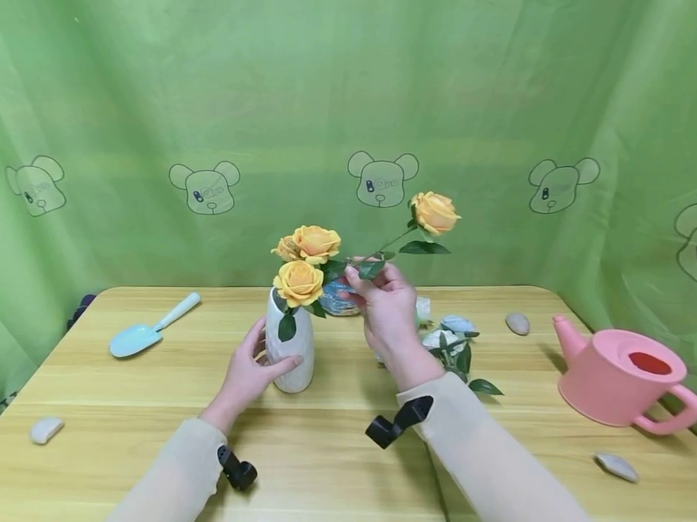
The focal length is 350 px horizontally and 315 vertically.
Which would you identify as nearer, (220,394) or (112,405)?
(220,394)

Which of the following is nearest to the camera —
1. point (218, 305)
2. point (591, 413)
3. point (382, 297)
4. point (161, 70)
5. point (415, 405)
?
point (415, 405)

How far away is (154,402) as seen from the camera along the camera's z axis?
1.679ft

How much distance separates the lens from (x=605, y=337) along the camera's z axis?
0.55 meters

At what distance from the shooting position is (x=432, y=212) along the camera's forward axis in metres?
0.37

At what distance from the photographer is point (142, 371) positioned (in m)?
0.56

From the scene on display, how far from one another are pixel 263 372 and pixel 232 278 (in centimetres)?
37.0

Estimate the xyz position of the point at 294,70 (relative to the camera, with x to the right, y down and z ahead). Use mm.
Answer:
(-83, -322, 524)

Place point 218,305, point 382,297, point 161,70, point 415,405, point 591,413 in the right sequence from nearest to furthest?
point 415,405 → point 382,297 → point 161,70 → point 591,413 → point 218,305

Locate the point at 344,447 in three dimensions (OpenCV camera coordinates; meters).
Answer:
(-0.007, 0.287, 0.492)

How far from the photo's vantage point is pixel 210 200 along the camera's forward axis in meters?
0.63

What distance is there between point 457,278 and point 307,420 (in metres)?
0.49

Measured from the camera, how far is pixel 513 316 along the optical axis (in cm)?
75.3

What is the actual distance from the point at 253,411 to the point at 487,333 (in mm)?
457

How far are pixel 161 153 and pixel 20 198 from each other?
24.7 cm

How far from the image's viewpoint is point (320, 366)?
0.61 m

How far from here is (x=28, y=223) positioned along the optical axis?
519 millimetres

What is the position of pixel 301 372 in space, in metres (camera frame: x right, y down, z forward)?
(-0.071, 0.187, 0.523)

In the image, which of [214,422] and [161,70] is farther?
[161,70]

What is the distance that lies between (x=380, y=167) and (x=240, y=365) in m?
0.44

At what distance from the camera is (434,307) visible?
2.412 ft

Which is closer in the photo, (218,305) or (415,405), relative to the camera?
(415,405)

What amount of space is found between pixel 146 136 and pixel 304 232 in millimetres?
354
